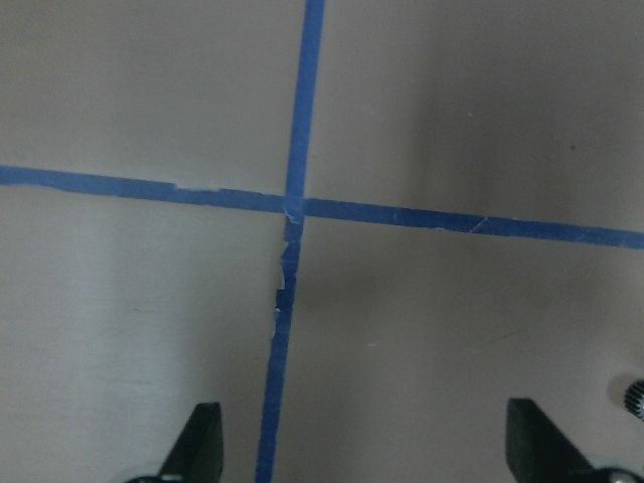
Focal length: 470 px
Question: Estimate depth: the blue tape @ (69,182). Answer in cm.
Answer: 23.1 centimetres.

